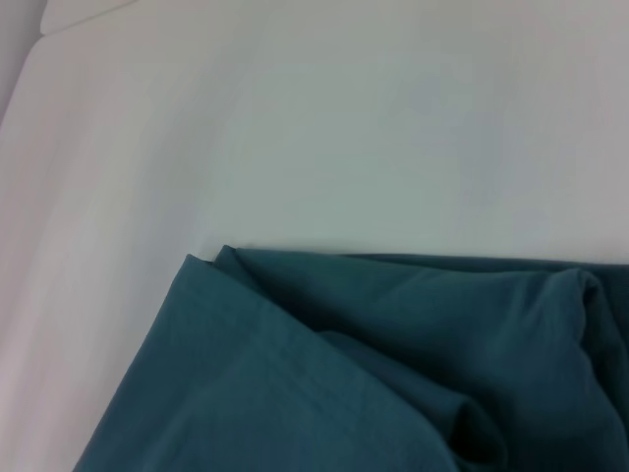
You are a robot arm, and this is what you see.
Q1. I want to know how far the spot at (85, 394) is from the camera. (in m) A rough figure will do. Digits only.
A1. 0.41

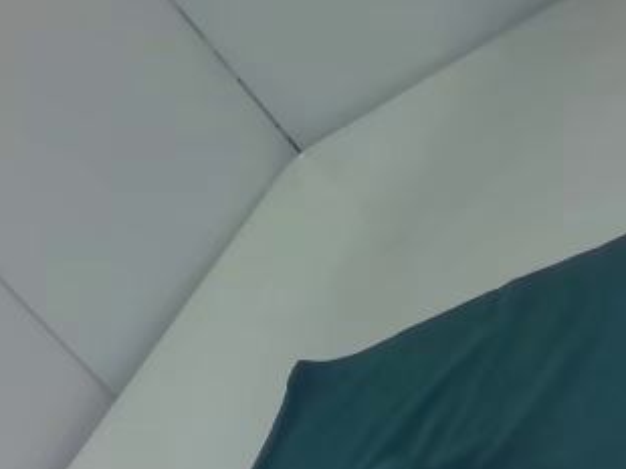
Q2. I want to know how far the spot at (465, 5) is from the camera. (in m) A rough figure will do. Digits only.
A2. 1.17

